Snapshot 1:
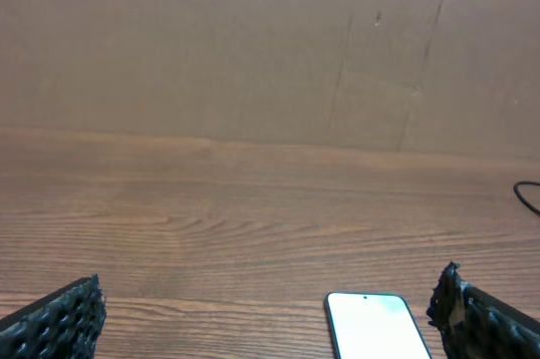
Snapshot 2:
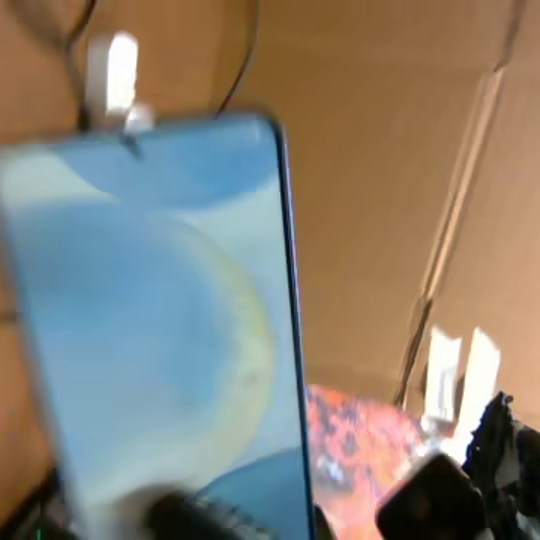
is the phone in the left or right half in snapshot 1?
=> Right.
